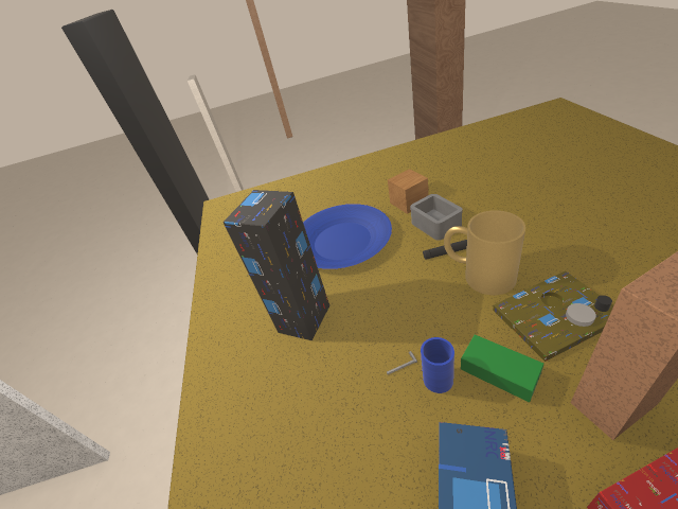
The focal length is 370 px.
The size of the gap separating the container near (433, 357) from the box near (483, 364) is 1.3 cm.
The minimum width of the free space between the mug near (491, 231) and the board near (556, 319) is 1.6 cm.
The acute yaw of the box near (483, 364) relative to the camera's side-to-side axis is 38 degrees.
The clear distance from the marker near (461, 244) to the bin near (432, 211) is 2.8 cm.
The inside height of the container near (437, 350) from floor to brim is 5.9 cm.
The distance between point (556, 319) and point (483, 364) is 12.9 cm.
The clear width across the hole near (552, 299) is 2.8 cm.
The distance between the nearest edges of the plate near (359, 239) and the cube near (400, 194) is 4.6 cm.
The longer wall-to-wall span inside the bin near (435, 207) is 6.5 cm.
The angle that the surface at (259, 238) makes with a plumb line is 0 degrees.
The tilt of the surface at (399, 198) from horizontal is 90 degrees.
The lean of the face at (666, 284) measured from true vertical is 90 degrees.
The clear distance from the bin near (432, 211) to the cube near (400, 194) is 2.5 cm.
